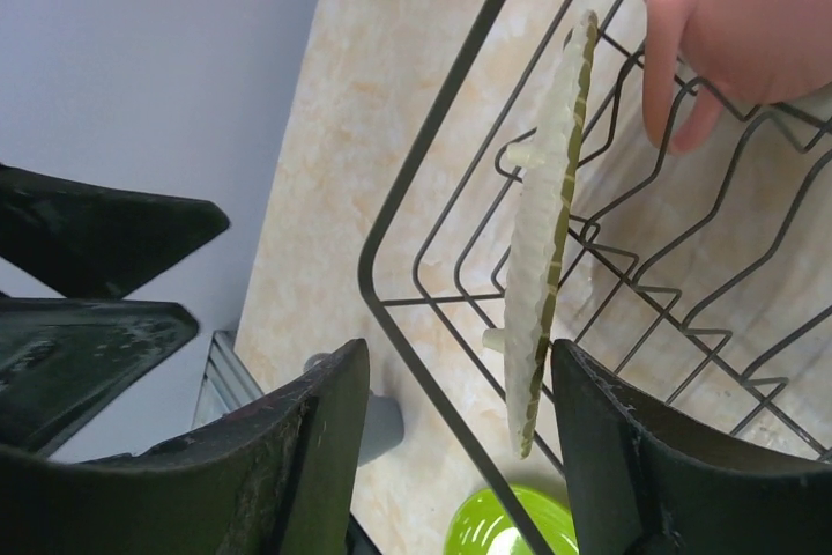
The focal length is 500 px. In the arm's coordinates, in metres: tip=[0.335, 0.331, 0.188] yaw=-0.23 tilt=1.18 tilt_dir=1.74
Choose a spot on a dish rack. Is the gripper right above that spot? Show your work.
Dish rack: at (676, 305)
Spot straight below the gripper: (677, 354)
Error right in the picture: about 0.002 m
Error up in the picture: about 0.026 m
Picture right, in the arm's axes = (cos(yaw), sin(yaw)) = (cos(-0.23), sin(-0.23)) = (0.974, -0.228)
Picture up, in the arm's axes = (-sin(yaw), cos(yaw)) = (0.228, 0.974)
Move = error right * picture right + error up * picture up = 0.002 * (0.974, -0.228) + 0.026 * (0.228, 0.974) = (0.008, 0.025) m
Target = tip + move = (0.335, 0.331) + (0.008, 0.025) = (0.343, 0.356) m
Length of the move = sqrt(0.008^2 + 0.025^2) = 0.026 m
Lined up (within 0.02 m)? 0.026 >= 0.02, so no
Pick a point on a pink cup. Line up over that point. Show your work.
Pink cup: at (771, 49)
Spot straight below the gripper: (677, 354)
Error right in the picture: about 0.071 m
Error up in the picture: about 0.113 m
Picture right, in the arm's axes = (cos(yaw), sin(yaw)) = (cos(-0.23), sin(-0.23)) = (0.974, -0.228)
Picture up, in the arm's axes = (-sin(yaw), cos(yaw)) = (0.228, 0.974)
Move = error right * picture right + error up * picture up = 0.071 * (0.974, -0.228) + 0.113 * (0.228, 0.974) = (0.095, 0.094) m
Target = tip + move = (0.335, 0.331) + (0.095, 0.094) = (0.430, 0.425) m
Length of the move = sqrt(0.095^2 + 0.094^2) = 0.134 m
Lined up already (within 0.02 m)? 0.134 >= 0.02, so no
